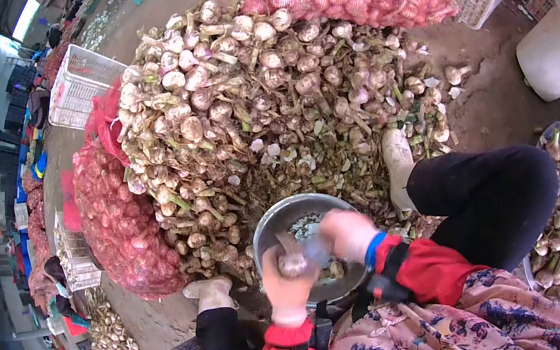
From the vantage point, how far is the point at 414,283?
272 mm

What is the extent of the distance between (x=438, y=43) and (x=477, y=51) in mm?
168

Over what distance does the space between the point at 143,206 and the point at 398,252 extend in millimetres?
759

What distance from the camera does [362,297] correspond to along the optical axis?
14.06 inches

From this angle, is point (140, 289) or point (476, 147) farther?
point (140, 289)

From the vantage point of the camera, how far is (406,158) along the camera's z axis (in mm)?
559

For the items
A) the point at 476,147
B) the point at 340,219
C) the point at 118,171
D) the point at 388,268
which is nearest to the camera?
the point at 388,268

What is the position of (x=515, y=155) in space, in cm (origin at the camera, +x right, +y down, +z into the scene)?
(32.3, -2.6, 19.5)

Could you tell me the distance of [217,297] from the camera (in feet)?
2.150

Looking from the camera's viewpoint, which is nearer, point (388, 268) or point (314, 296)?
point (388, 268)

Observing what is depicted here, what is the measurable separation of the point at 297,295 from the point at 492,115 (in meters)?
0.804

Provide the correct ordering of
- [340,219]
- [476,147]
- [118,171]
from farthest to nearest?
[118,171]
[476,147]
[340,219]

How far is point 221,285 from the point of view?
0.731 metres

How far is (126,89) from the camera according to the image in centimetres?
39.4

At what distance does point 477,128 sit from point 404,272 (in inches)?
23.53

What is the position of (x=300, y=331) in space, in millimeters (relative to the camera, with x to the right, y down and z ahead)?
(24, 252, 311)

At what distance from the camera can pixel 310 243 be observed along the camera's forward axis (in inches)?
26.65

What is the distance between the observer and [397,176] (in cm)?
53.1

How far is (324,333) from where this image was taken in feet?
1.071

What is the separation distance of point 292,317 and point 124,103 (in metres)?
0.527

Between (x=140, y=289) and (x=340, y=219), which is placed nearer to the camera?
(x=340, y=219)

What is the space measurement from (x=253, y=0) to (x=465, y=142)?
739 millimetres

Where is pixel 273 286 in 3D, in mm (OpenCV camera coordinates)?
(-15, 178, 345)
